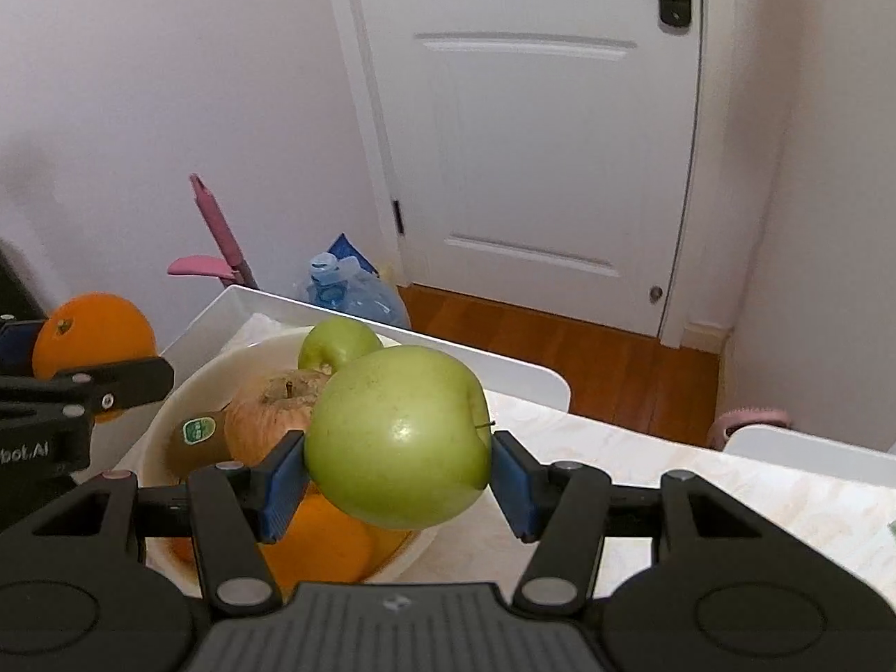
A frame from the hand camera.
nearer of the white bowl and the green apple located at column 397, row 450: The green apple
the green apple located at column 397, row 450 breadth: 5 cm
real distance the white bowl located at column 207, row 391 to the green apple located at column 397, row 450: 26 cm
